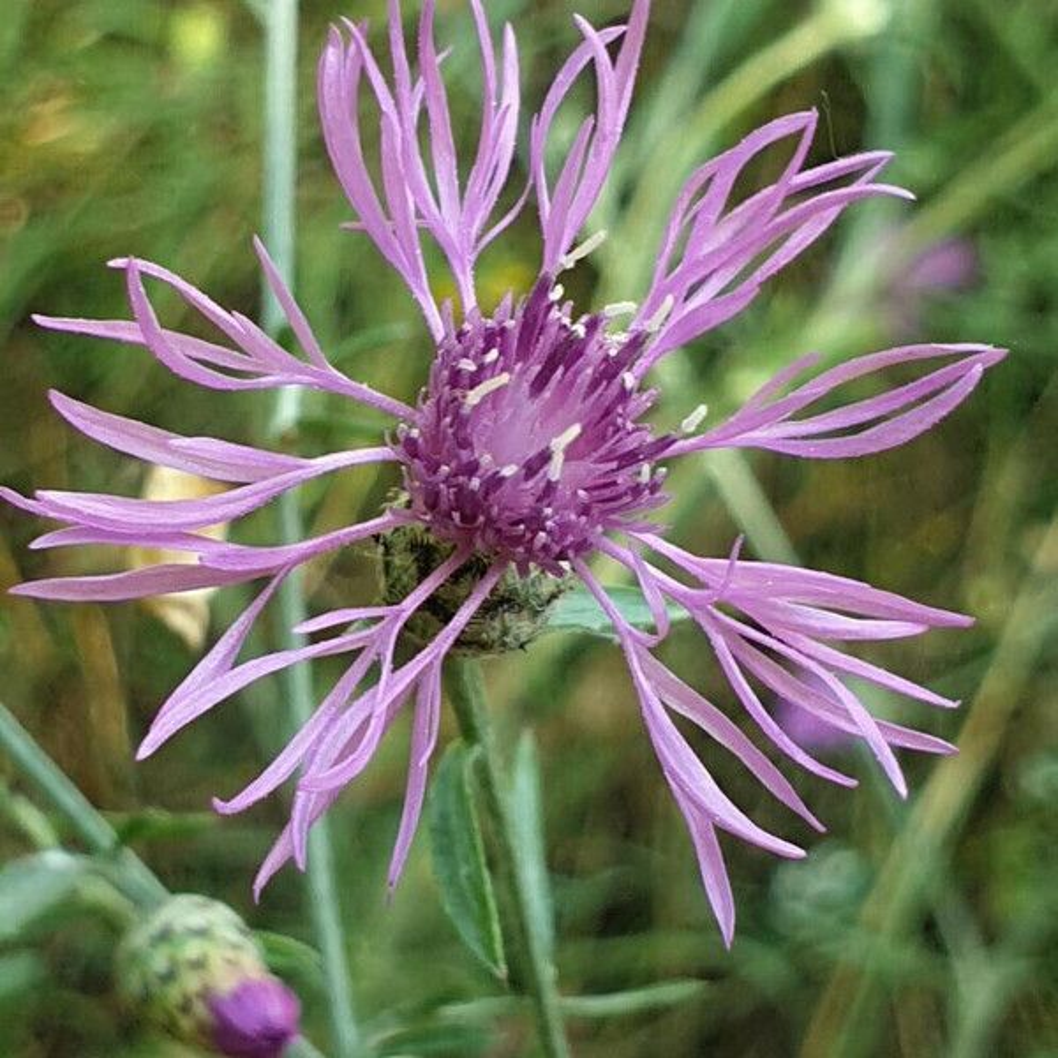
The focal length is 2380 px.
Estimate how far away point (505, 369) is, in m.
0.107
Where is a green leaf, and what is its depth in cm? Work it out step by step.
Pixel: (464, 859)
Edge pixels: (448, 748), (496, 976)
Apparent size = √((496 - 448)² + (976 - 748)²) = 233 px
True size ≈ 1.0 cm
Depth = focal length · true size / apparent size = 2380 · 1.0 / 233 = 10.2 cm
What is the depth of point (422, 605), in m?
0.102
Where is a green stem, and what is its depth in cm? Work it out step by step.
Pixel: (508, 852)
Edge pixels: (459, 658), (558, 1057)
Apparent size = √((558 - 459)² + (1057 - 658)²) = 411 px
True size ≈ 1.9 cm
Depth = focal length · true size / apparent size = 2380 · 1.9 / 411 = 11.0 cm
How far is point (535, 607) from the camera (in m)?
0.103
